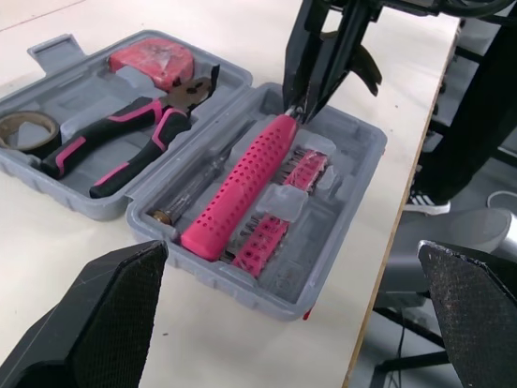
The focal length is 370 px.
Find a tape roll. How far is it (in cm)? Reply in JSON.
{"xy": [18, 126], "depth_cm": 24.9}
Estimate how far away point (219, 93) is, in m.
0.308
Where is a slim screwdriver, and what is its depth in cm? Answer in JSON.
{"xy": [198, 183], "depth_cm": 24.8}
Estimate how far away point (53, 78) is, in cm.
27.5
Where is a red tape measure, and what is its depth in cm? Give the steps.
Location: (151, 61)
Opposite edges: (121, 48), (192, 75)
Size in pixels = sqrt((192 - 121)^2 + (75 - 48)^2) = 76 px
Real size: about 6.5 cm
Distance from the camera = focal length * real size / size in pixels = 370 * 6.5 / 76 = 31.6 cm
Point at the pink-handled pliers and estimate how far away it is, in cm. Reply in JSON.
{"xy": [100, 132], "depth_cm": 25.5}
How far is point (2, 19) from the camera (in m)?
0.342
